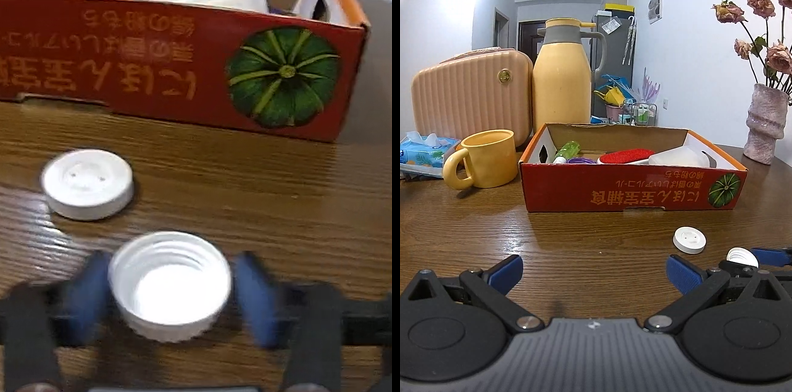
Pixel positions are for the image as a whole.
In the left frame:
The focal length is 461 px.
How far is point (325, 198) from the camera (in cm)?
21.3
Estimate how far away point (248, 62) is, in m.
0.230
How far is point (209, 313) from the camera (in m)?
0.133
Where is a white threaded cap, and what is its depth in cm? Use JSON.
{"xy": [170, 285], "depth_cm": 13.9}
